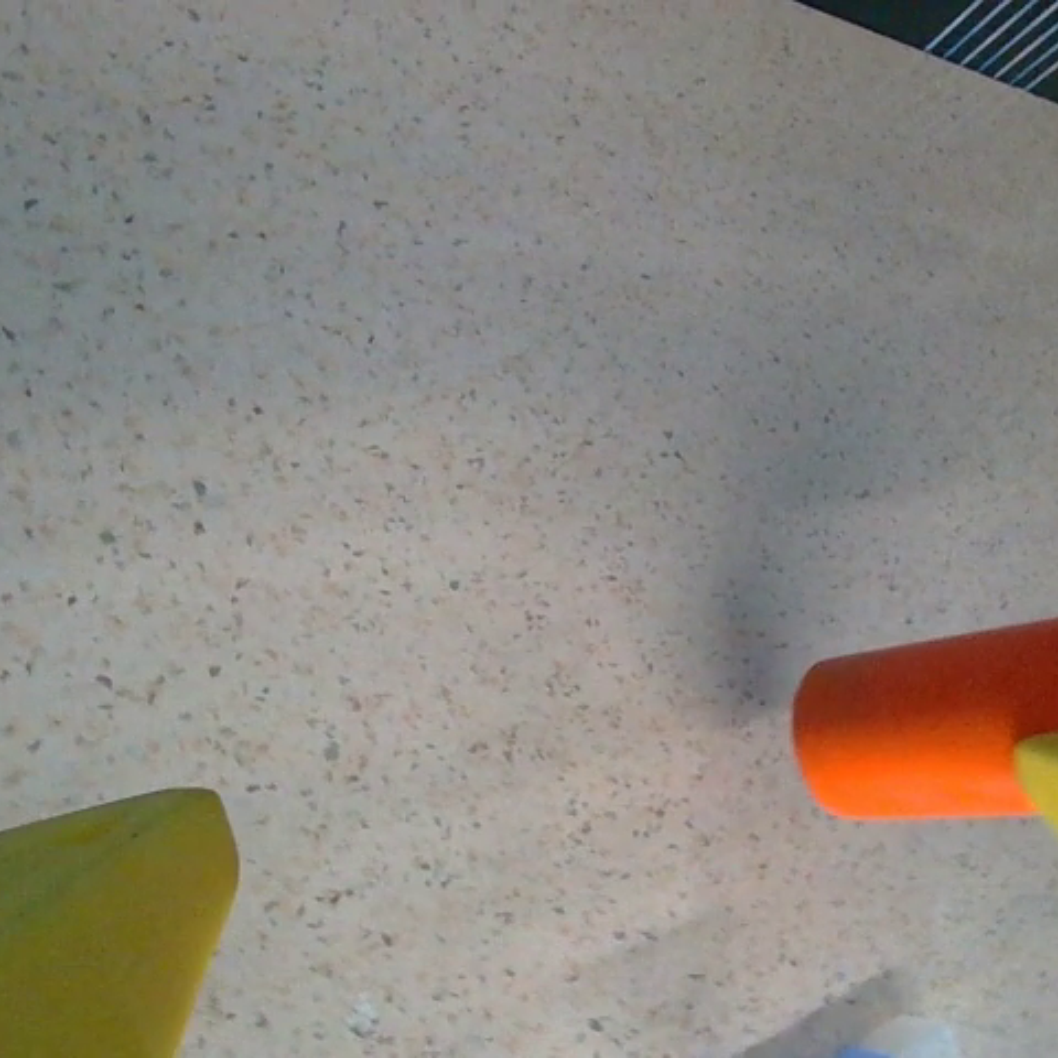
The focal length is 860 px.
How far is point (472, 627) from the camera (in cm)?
27.7
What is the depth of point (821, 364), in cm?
40.3
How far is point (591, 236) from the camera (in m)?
0.347
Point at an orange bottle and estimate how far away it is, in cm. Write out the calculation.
Location: (911, 732)
Opposite edges: (990, 632), (1023, 814)
Size in the image = sqrt((1023 - 990)**2 + (814 - 632)**2) = 185 px
Actual size ~ 4.9 cm
Distance = focal length * actual size / size in the image = 860 * 4.9 / 185 = 22.8 cm
